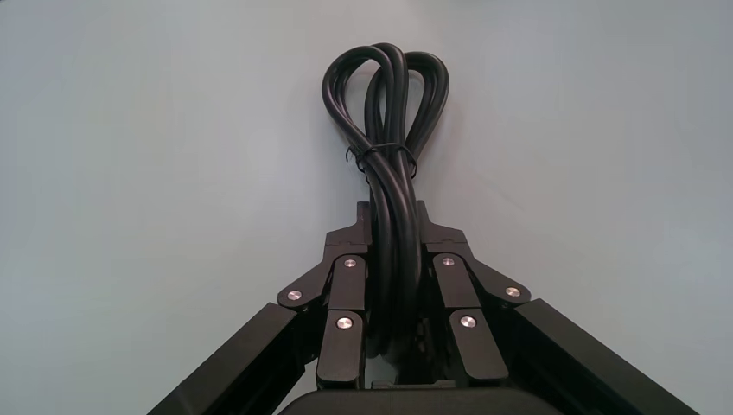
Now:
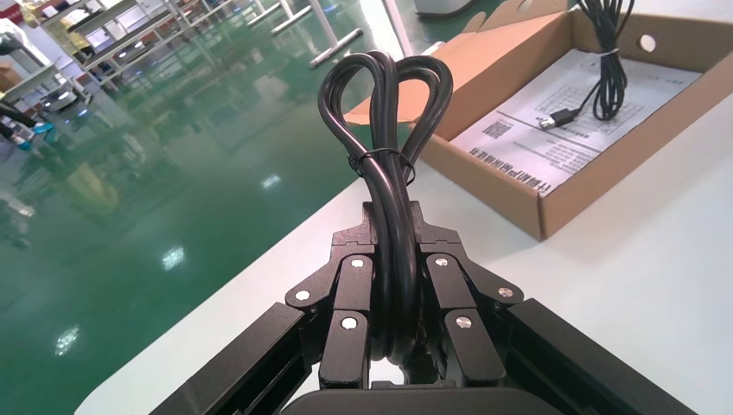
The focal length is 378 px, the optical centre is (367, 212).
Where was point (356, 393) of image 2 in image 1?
on the gripper
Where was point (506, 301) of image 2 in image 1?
on the gripper
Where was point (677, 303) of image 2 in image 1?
[591, 23]
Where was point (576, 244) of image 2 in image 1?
out of view
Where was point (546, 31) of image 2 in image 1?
out of view
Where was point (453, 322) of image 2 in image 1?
on the gripper
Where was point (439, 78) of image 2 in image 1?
moved
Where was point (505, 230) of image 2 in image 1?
out of view
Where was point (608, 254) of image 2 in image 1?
out of view
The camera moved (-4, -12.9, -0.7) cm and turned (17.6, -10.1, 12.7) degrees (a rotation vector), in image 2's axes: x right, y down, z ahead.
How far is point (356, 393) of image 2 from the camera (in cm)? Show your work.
In image 1: it moves with the camera, so can't triangulate
Estimated depth ≈ 6.9 cm
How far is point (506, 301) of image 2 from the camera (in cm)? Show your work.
In image 1: it moves with the camera, so can't triangulate
Estimated depth ≈ 10.4 cm
